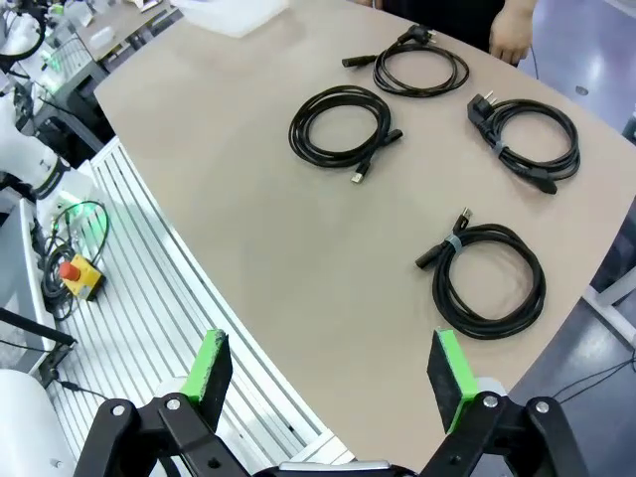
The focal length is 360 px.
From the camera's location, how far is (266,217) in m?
0.50

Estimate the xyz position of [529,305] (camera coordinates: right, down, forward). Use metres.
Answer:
(0.227, 0.064, 0.342)

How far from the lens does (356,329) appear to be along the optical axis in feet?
1.32

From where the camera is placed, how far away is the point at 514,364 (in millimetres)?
337

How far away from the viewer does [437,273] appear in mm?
383

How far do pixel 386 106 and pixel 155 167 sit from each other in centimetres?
42.1

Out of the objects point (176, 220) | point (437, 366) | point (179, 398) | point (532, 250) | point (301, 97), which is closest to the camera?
point (179, 398)

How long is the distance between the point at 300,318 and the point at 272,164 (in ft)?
0.79

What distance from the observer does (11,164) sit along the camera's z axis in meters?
0.62

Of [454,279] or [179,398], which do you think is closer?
[179,398]

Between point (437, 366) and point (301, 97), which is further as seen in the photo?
point (301, 97)

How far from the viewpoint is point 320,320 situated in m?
0.42

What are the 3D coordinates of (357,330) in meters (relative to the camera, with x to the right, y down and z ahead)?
(0.043, 0.095, 0.400)

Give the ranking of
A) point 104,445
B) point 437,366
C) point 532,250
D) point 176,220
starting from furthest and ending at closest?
point 176,220, point 532,250, point 437,366, point 104,445

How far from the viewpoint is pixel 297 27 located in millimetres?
690

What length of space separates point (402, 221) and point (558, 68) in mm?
1921

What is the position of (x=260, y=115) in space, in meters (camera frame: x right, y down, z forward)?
(-0.101, -0.225, 0.587)

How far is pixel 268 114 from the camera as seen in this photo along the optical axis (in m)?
0.58

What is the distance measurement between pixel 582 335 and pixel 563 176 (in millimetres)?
1015

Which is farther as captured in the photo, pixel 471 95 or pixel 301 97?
pixel 301 97

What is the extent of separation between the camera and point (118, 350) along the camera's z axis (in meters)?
0.64

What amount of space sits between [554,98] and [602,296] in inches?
37.02

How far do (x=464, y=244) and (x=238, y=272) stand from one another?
0.950 feet
